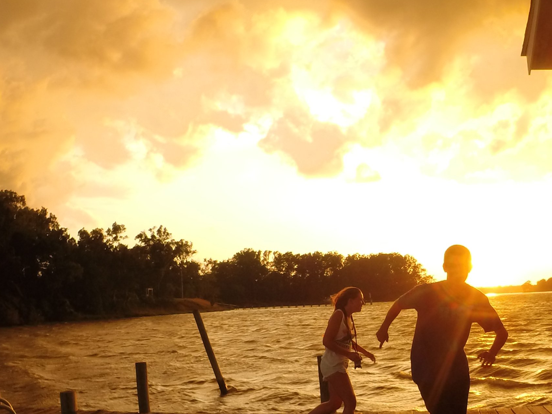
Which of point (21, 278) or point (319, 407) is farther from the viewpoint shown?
point (21, 278)

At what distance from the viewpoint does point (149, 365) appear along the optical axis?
24.3 m

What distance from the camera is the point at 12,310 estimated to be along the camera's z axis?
48.9 m

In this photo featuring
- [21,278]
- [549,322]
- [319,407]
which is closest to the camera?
[319,407]

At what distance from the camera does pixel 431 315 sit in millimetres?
3725

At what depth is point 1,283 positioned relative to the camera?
166 feet

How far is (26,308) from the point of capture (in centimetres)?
5097

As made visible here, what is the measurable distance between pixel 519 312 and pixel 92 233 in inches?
1826

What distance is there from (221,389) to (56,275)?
43.9m

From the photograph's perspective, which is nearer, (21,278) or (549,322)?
(549,322)

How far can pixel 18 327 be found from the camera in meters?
48.3

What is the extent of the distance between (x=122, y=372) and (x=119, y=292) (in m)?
42.0

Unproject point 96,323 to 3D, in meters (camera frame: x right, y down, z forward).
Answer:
(-15.87, 11.03, 54.00)

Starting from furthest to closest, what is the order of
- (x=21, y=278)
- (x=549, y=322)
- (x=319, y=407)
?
(x=21, y=278), (x=549, y=322), (x=319, y=407)

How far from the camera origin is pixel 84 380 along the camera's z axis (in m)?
20.1

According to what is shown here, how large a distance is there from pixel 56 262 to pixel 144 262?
12801mm

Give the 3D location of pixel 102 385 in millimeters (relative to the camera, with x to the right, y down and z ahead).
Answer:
(-5408, 5853, 18734)

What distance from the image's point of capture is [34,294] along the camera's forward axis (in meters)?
52.9

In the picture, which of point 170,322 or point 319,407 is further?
point 170,322

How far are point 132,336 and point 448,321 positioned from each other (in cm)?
3773

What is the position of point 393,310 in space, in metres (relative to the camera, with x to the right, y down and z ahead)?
(0.88, 0.78, 3.94)

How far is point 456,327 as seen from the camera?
3615mm

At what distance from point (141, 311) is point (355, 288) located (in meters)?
61.6
